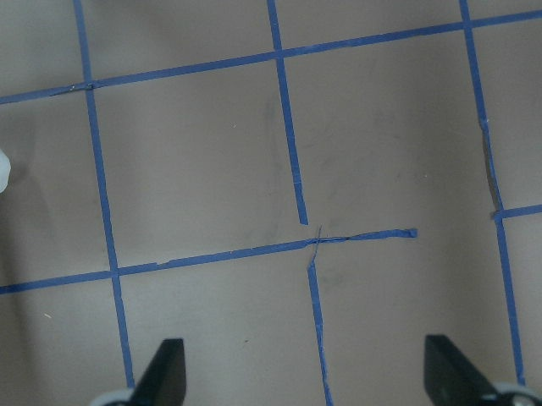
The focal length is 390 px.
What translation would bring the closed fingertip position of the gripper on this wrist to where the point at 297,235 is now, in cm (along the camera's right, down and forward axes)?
(1.9, -1.9, 32.9)

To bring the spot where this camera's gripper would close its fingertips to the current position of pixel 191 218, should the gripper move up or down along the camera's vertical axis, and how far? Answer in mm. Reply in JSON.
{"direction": "up", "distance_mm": 40}

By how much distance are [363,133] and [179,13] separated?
0.274 meters

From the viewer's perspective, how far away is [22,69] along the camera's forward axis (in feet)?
1.628

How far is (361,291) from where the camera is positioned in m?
0.488

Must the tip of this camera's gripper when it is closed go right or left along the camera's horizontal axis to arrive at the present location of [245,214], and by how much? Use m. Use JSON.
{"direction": "left", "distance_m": 0.046}

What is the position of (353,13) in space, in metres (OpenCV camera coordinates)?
(0.101, -0.237, 0.488)

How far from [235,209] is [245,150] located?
74mm

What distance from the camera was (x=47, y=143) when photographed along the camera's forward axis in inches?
19.52

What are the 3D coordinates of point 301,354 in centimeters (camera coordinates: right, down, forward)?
(3.6, 18.8, 48.9)

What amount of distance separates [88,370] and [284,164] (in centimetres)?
35.9

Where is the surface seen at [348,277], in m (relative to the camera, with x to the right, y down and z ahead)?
(0.095, 0.091, 0.488)

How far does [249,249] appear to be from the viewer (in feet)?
1.611

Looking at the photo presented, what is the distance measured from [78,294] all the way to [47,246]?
73 mm

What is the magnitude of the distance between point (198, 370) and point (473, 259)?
1.210 feet

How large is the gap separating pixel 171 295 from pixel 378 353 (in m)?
0.267

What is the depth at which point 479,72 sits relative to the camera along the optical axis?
485 mm

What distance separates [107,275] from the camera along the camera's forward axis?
0.494m

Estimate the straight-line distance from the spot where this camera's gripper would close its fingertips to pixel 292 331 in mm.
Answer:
345

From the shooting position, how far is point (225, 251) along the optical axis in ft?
1.613

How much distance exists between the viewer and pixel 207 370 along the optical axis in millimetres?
492

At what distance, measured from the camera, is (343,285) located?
488mm
